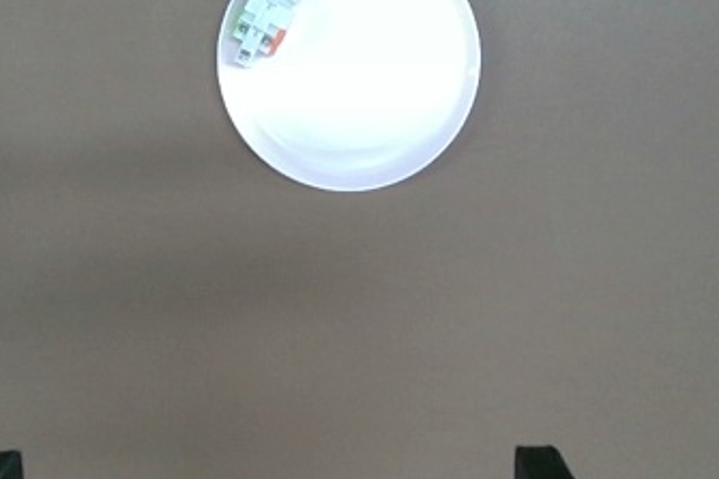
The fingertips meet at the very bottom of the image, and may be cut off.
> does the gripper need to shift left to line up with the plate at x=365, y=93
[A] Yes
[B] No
[B] No
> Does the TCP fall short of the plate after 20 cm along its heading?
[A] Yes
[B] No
[A] Yes
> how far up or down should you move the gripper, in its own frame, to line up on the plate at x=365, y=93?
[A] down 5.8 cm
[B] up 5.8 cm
[B] up 5.8 cm
